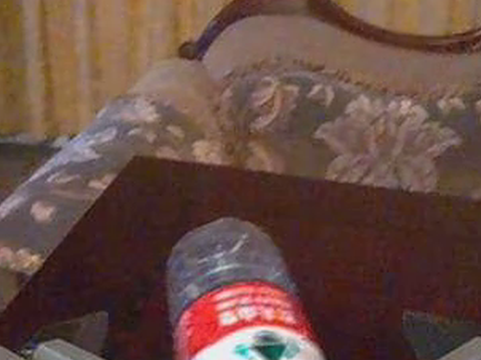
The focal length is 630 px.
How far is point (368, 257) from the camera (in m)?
0.43
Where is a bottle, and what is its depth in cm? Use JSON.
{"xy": [239, 322], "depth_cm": 26.7}
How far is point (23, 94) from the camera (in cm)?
241.8
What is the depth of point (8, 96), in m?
2.44
